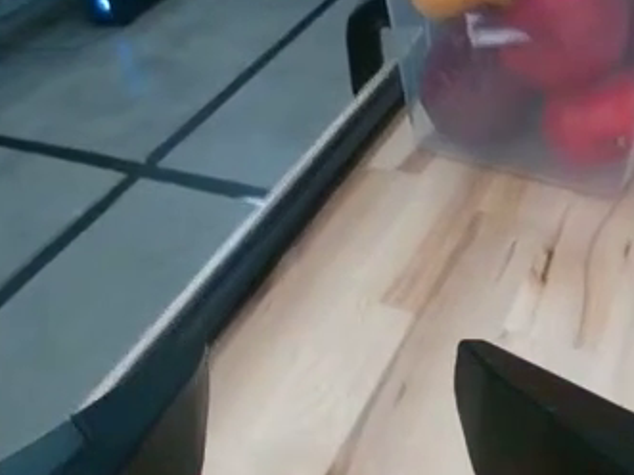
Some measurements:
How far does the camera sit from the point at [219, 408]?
30.9 cm
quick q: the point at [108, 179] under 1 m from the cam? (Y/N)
N
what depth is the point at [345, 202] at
41.8 cm
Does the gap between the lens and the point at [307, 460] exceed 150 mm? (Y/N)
Y
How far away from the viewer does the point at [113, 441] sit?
6.8 cm
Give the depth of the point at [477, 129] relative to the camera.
39.9 cm
